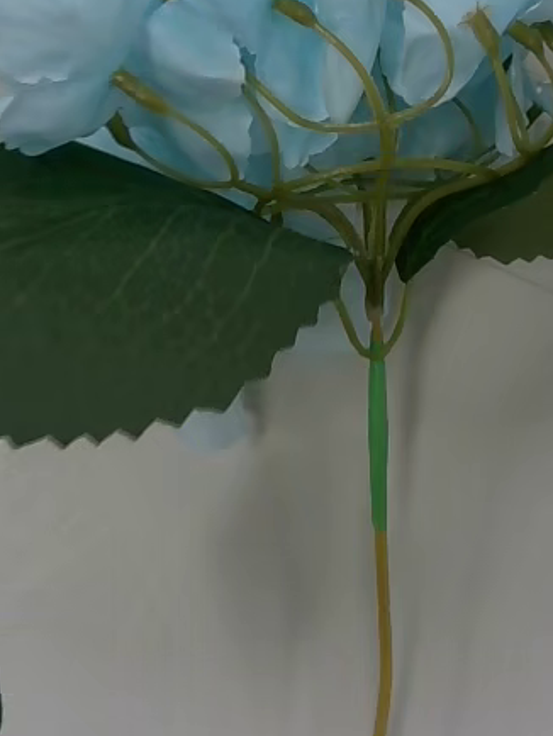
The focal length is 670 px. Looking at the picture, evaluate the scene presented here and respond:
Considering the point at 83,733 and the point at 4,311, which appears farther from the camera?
the point at 83,733

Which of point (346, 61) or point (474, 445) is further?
point (474, 445)

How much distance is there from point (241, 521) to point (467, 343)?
0.085m

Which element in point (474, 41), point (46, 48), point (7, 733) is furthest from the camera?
point (7, 733)

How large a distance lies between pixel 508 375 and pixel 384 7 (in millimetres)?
116

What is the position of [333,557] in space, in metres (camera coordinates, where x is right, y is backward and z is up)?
(0.016, -0.195, -0.054)

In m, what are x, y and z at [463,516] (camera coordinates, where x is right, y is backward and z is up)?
(0.055, -0.197, -0.043)

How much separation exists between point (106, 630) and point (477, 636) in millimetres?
105

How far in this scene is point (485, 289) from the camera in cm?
20.0

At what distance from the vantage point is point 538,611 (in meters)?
0.198

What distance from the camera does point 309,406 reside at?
19.6 cm

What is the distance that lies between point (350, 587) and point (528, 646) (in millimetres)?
55

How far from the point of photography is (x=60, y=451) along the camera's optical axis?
19.1 centimetres

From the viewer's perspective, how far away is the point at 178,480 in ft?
0.632

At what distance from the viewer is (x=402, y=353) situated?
19.8 cm

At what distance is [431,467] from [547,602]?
0.052 metres

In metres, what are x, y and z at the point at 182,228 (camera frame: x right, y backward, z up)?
(-0.018, -0.125, 0.027)

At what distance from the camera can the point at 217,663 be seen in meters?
0.192

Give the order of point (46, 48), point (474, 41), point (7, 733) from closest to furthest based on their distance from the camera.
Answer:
point (46, 48) → point (474, 41) → point (7, 733)

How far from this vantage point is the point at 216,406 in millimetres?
116

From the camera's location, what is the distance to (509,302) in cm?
20.0

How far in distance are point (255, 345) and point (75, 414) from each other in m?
0.033

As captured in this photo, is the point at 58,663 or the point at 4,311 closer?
the point at 4,311
